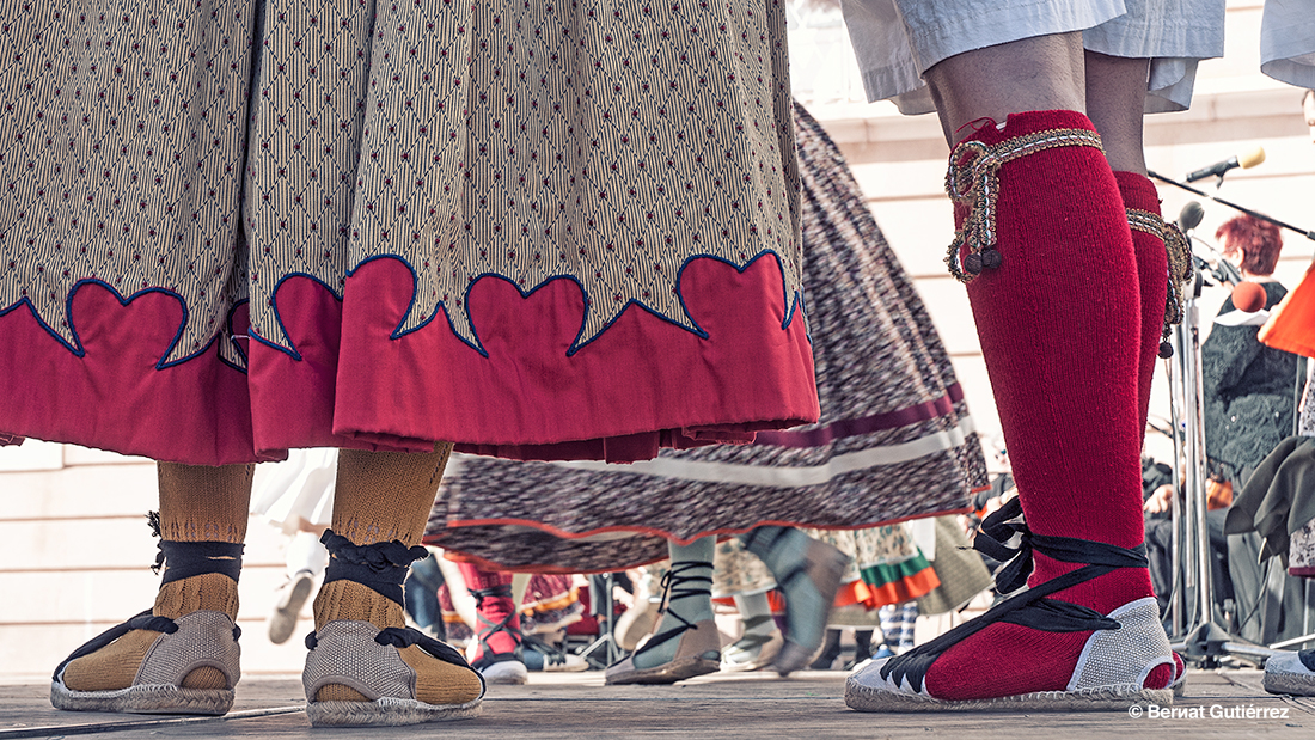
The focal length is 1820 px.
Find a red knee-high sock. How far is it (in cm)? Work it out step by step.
Position in the image: (1056, 391)
Edges: (1040, 690), (1068, 115)
Span in pixels = sqrt((1068 - 1040)^2 + (690 - 115)^2) = 576 px
True span: about 49.1 cm
Distance = focal length * true span / span in pixels = 1820 * 49.1 / 576 = 155.1 cm
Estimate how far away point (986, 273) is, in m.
1.594
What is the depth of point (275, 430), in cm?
144.9
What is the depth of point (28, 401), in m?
1.509
